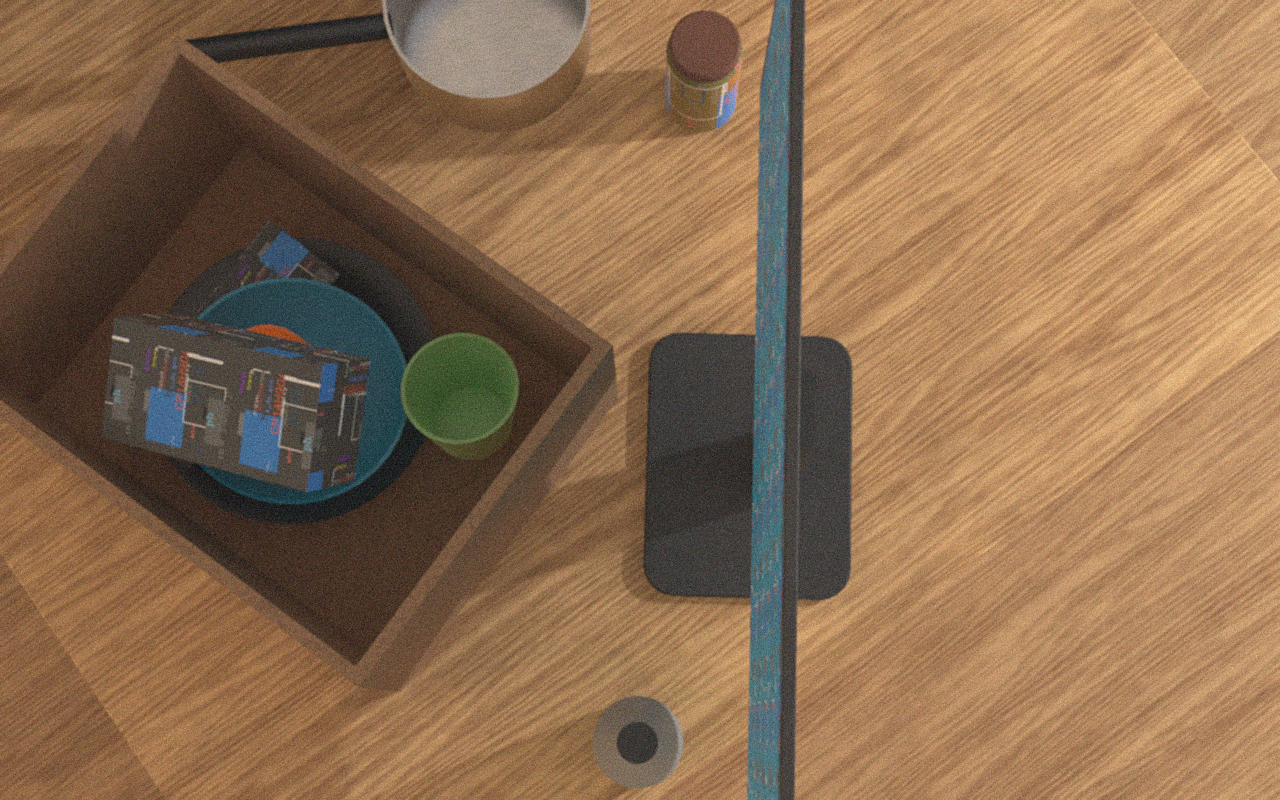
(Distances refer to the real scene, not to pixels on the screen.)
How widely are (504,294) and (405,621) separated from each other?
25.5 centimetres

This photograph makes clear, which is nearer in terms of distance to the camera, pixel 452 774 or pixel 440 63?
pixel 452 774

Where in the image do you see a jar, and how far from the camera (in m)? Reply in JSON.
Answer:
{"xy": [703, 71], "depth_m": 1.431}

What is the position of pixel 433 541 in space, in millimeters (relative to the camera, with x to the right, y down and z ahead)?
(-170, 117, 1499)

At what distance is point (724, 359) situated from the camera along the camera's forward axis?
1.52 m

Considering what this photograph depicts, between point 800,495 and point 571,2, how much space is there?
1.549 ft

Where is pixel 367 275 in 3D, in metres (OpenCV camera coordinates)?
(-0.228, -0.104, 1.523)

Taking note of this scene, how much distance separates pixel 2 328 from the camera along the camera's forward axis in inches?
54.08

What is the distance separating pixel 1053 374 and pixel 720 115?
1.160 ft

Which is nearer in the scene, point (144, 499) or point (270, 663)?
point (144, 499)

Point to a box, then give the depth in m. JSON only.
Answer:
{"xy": [235, 400], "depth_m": 1.271}

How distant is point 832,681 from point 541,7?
94.1 cm

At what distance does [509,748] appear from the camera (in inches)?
57.97

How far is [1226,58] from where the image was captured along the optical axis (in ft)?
7.50

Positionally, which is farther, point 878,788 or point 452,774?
point 878,788

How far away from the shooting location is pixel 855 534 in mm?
1501

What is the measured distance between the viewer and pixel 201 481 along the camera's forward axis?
1.49 metres

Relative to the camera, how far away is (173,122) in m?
1.41

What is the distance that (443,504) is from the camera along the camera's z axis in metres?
1.50
